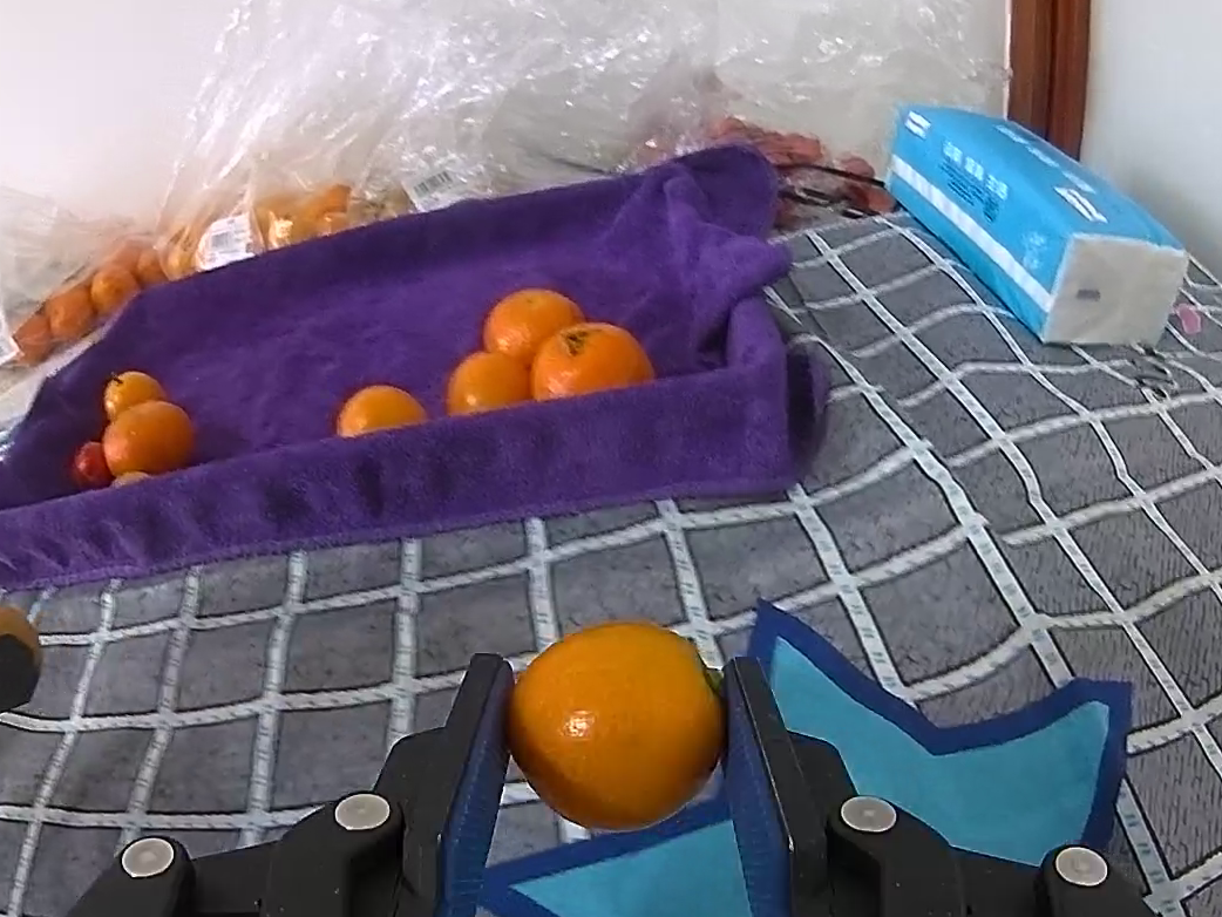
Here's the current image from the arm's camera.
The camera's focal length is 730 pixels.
| the orange range from camera | 98mm |
| real distance the orange near (613, 725) to the blue tissue pack near (1030, 236) | 271mm |
| grip width for the orange | 31mm |
